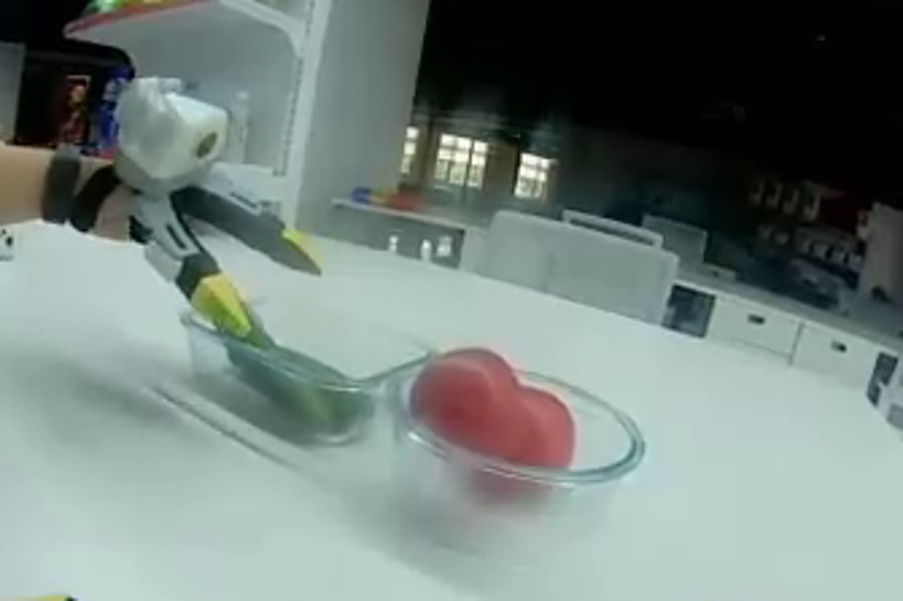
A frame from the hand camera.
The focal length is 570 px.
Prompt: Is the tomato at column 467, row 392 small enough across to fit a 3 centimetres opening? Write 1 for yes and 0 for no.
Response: 0

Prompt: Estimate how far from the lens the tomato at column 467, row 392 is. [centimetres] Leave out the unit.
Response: 30.3

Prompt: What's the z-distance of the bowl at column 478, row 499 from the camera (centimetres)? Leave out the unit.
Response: 32.9

